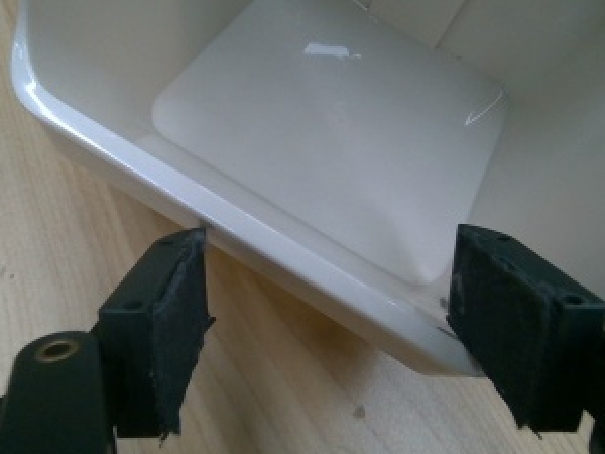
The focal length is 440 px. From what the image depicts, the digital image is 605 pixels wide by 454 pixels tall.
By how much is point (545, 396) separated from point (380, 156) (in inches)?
5.49

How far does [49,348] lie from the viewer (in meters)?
0.060

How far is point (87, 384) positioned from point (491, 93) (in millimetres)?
225

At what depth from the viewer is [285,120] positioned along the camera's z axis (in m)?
0.190

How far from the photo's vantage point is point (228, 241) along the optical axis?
9.7 centimetres

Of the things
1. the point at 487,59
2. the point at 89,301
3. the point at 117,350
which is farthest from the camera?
the point at 487,59

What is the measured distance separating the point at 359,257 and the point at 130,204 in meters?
0.087

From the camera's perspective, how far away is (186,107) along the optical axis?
0.598ft

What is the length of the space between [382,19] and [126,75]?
0.136 m

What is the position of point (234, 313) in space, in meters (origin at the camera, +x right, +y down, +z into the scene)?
(-0.022, 0.028, 0.141)

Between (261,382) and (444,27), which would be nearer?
(261,382)

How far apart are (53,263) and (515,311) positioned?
12.7cm

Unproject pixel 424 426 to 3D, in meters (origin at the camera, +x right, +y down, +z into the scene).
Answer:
(0.039, 0.064, 0.141)

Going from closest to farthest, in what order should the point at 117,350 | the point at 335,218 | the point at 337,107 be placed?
the point at 117,350 → the point at 335,218 → the point at 337,107

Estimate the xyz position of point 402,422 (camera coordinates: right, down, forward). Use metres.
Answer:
(0.032, 0.062, 0.140)

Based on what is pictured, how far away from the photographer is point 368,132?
0.198 m

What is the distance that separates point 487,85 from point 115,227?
189mm

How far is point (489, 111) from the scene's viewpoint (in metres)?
0.217

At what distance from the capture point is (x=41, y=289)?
0.423ft

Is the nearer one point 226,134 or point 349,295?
point 349,295

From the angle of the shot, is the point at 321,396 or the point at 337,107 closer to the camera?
the point at 321,396

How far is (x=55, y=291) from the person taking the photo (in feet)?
0.425

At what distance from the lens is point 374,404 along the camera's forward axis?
140 mm
